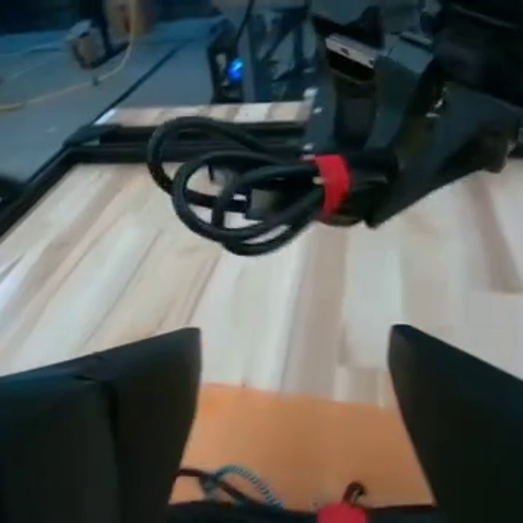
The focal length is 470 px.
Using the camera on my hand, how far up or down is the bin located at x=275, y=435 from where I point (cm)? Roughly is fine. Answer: down by 13cm
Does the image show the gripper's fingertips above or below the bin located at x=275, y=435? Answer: above
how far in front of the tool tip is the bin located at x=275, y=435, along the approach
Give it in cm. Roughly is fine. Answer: 13cm
